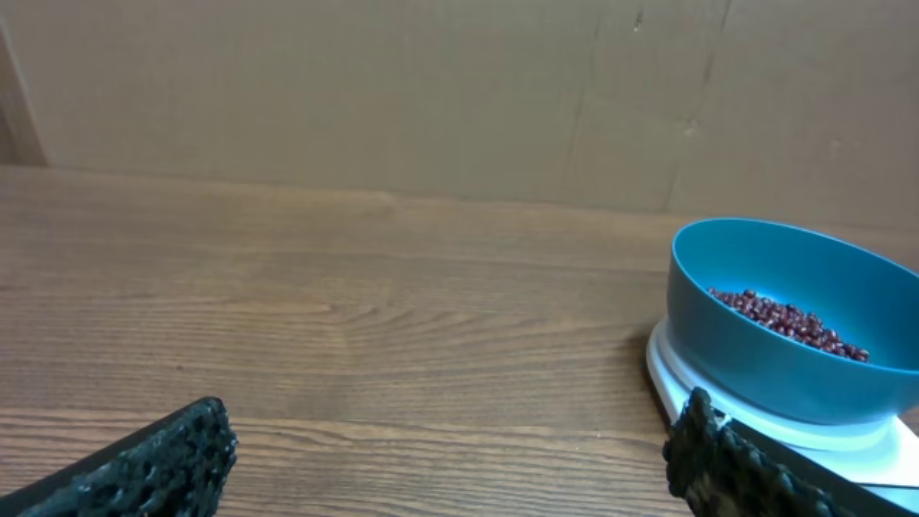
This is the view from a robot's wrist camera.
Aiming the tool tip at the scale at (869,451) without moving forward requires 245mm right and 153mm down.
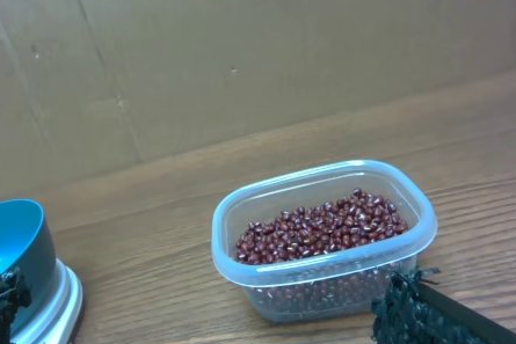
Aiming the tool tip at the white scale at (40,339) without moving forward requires 139mm left and 204mm down.
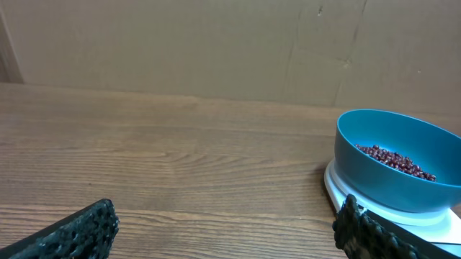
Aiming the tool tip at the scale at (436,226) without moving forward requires 245mm right and 153mm down.
